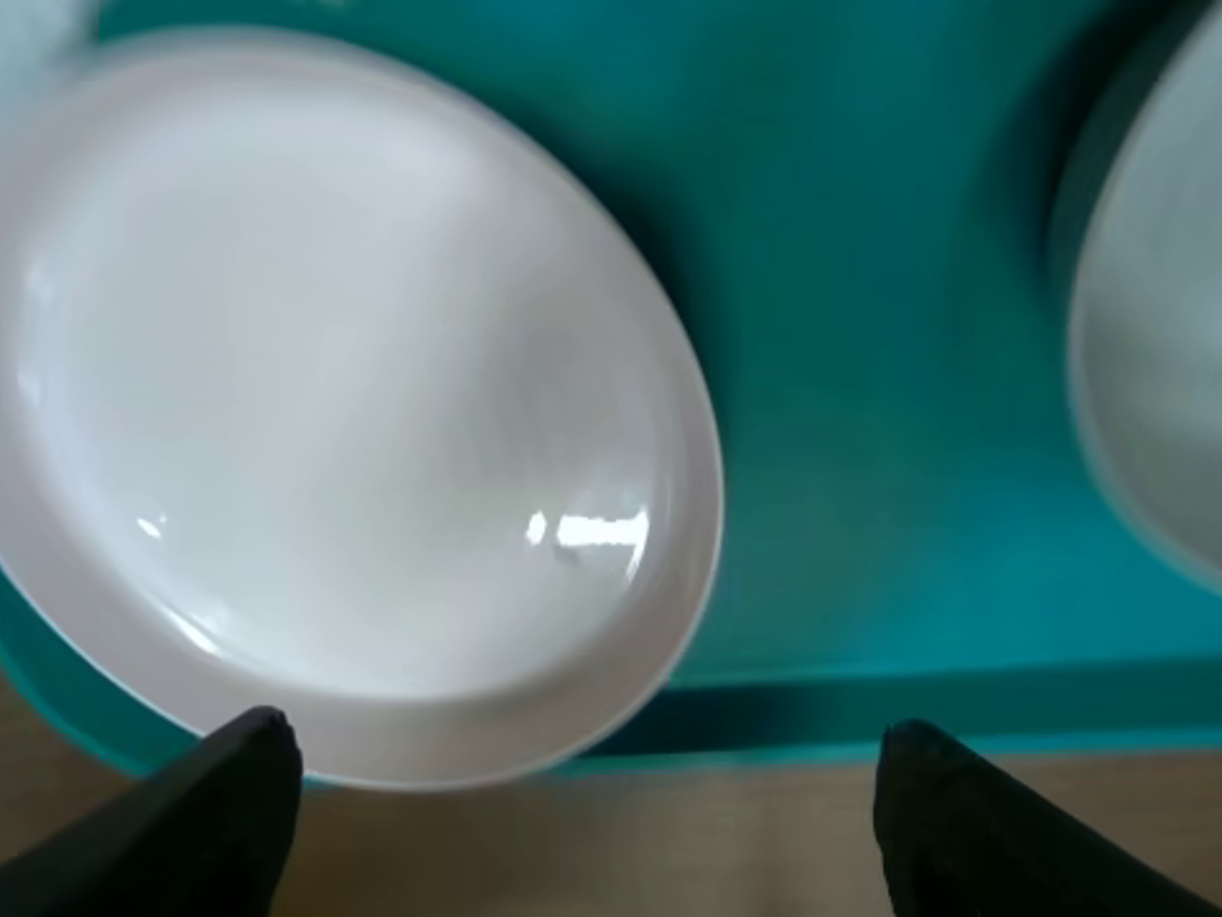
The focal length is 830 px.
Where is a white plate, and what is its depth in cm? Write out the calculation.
Pixel: (314, 393)
Edge pixels: (27, 118), (625, 716)
Size in the image = √((625 - 27)² + (716 - 118)²) = 846 px
True size ≈ 18.9 cm
Distance = focal length × true size / size in the image = 830 × 18.9 / 846 = 18.5 cm
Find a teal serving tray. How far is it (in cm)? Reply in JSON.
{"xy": [818, 141], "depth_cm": 16.1}
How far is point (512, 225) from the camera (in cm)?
17.0
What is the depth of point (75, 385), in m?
0.200
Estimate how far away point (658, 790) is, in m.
0.248
